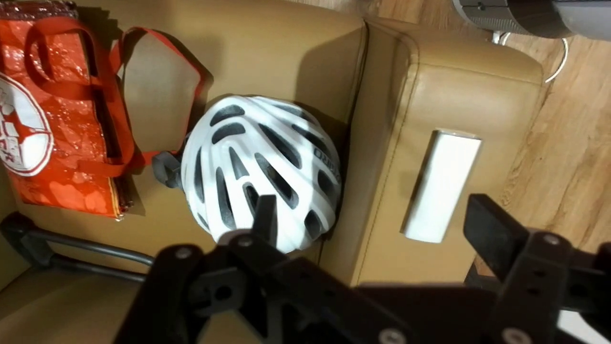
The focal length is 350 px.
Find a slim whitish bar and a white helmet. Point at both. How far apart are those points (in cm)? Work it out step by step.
Slim whitish bar: pixel (441, 186), depth ~ 27.0 cm
White helmet: pixel (263, 167), depth ~ 40.6 cm
Offset across the image ~ 15.6 cm
Depth offset = 40.6 - 27.0 = 13.6 cm
Distance = sqrt(offset across the image**2 + depth offset**2) = sqrt(15.6**2 + 13.6**2) = 20.7 cm
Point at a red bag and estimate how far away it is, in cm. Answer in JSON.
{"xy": [62, 119], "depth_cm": 47.7}
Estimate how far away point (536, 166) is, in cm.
108.2
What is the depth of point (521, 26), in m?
0.63
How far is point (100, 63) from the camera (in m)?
0.44
